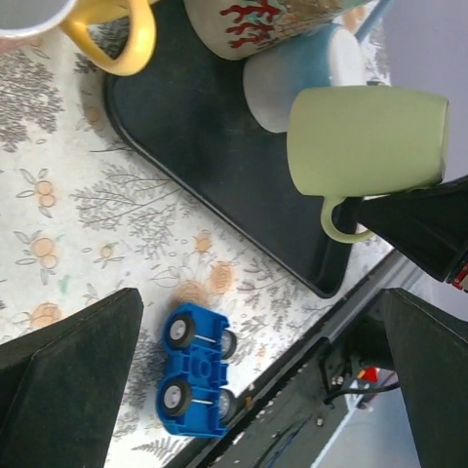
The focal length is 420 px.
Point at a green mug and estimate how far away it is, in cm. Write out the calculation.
Position in the image: (367, 131)
Endpoints: (289, 164), (445, 164)
Size in the image = 445 - 289 = 156 px
Actual size ≈ 10.3 cm
Depth = focal length · actual size / size in the image = 420 · 10.3 / 156 = 27.7 cm
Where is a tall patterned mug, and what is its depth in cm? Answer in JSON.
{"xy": [241, 26], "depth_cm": 33.2}
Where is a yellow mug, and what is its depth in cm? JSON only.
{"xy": [142, 33], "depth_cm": 20.4}
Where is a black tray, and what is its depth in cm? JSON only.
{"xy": [180, 117], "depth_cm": 33.9}
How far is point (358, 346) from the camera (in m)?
0.552
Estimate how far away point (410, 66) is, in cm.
69.7
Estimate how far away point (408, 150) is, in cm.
27.0
